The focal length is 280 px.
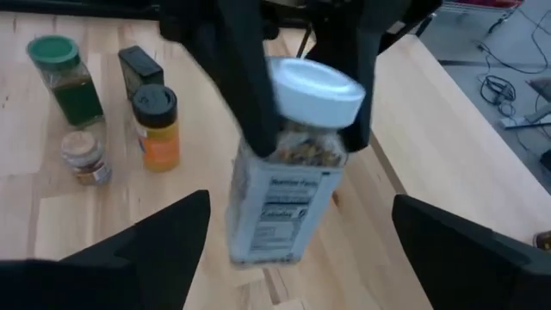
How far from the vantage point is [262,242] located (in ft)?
0.440

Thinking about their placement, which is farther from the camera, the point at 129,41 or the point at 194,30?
the point at 129,41

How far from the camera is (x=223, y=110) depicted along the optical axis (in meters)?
0.452

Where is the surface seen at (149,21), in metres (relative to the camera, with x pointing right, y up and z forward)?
(-0.241, 0.256, 0.524)

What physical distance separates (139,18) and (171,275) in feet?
1.897

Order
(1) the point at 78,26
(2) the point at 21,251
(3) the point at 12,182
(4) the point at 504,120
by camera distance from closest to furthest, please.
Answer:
(2) the point at 21,251, (3) the point at 12,182, (1) the point at 78,26, (4) the point at 504,120

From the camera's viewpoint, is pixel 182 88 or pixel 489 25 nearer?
pixel 182 88

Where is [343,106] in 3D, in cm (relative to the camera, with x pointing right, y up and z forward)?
(2.5, 1.9, 10.5)

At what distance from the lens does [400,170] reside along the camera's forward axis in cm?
27.6

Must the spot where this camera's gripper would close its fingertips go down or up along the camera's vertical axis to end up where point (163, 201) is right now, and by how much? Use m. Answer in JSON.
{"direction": "down", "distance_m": 0.037}

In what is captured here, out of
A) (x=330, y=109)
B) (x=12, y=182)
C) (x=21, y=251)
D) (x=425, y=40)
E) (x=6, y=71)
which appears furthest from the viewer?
(x=425, y=40)

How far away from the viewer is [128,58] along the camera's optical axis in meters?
0.348

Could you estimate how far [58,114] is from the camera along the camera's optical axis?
0.372 m

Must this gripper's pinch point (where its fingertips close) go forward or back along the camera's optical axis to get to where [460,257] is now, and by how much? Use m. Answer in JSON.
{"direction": "back", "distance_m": 0.036}

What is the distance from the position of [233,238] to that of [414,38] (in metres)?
0.464

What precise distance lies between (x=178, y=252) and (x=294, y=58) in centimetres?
9.0

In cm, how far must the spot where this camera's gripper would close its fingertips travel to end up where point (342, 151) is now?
2.9

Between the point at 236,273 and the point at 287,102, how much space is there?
0.272 meters

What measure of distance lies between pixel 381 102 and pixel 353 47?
0.712 feet

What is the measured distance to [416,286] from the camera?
37.3 cm

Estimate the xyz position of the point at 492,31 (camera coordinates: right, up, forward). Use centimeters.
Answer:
(243.9, 142.7, 313.2)

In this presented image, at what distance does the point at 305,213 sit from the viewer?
0.130 metres

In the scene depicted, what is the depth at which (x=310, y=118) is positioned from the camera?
10.5 cm

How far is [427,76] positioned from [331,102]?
1.190ft

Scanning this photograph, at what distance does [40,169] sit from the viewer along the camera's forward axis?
1.072 ft

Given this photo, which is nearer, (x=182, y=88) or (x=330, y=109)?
(x=330, y=109)

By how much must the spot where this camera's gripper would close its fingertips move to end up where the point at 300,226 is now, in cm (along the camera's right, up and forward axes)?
(0.1, -1.5, 2.5)
